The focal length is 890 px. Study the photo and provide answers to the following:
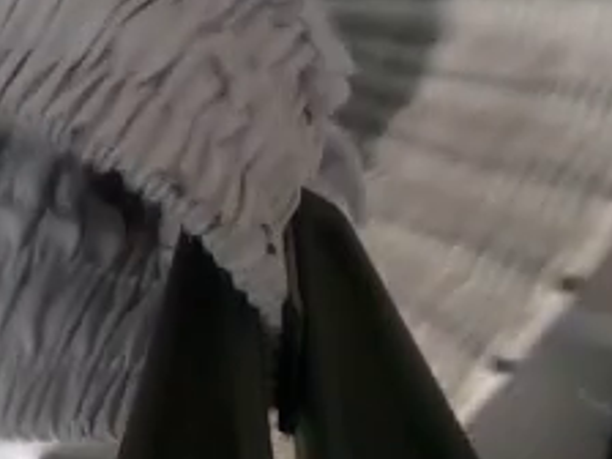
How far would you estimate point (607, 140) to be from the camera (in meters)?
0.380

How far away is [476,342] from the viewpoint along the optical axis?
364 millimetres

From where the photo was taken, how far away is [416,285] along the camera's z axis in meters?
0.401

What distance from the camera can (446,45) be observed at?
0.464 metres

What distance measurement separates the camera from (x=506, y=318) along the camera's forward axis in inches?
14.27

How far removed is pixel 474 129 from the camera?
0.433 meters

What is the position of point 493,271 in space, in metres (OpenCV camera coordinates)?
(0.077, 0.018, 0.382)

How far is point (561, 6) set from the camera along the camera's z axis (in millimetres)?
416

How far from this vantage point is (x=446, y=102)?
1.481 ft

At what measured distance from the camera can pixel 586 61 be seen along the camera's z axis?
0.400 m
